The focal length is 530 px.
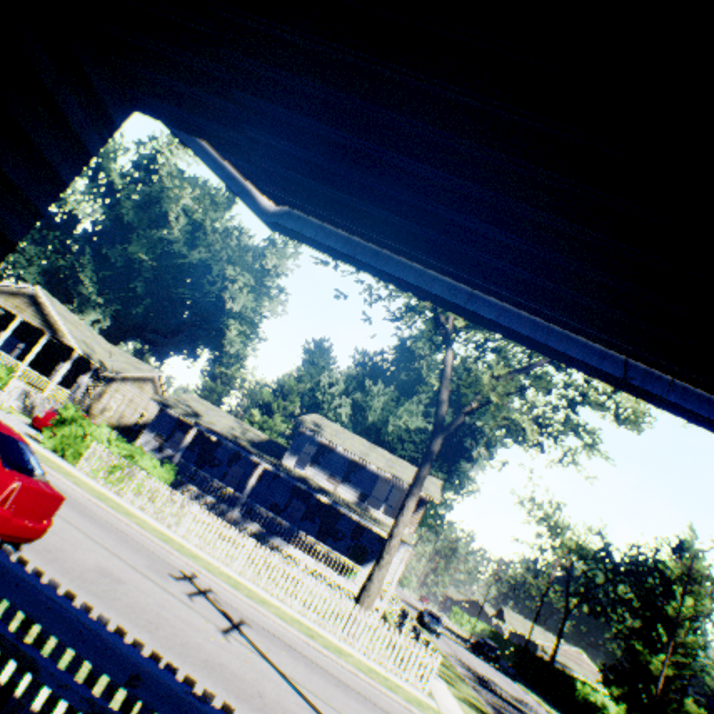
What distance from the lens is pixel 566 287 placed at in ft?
9.19

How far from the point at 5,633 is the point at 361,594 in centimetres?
1985

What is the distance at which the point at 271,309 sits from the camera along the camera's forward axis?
7181 cm

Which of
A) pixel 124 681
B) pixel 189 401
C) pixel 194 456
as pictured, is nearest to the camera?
pixel 124 681

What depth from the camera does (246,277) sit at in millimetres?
63003

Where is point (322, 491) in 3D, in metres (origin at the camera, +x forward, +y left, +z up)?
(34.07, 2.17, -8.25)

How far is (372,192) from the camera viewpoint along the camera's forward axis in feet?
9.44

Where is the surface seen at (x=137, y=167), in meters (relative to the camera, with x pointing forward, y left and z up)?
(69.43, 29.64, 25.79)

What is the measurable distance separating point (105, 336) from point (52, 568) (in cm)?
7008

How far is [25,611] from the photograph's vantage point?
2270 mm

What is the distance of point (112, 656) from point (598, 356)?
281 cm

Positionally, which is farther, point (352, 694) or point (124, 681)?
point (352, 694)

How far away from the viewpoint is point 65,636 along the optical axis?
224 centimetres

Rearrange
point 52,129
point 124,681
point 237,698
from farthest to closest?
point 237,698 > point 52,129 > point 124,681

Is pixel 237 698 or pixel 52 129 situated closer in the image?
pixel 52 129

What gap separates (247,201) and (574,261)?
2158 millimetres

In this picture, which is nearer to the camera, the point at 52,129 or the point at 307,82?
the point at 307,82

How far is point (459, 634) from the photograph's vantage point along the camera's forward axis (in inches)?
2987

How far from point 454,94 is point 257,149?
4.64 feet

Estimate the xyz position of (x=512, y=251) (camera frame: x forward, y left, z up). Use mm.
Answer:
(2741, -800, 555)

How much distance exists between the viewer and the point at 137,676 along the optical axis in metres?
2.19

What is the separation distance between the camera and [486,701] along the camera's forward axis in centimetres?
2618

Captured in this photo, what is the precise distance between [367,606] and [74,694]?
19805 mm
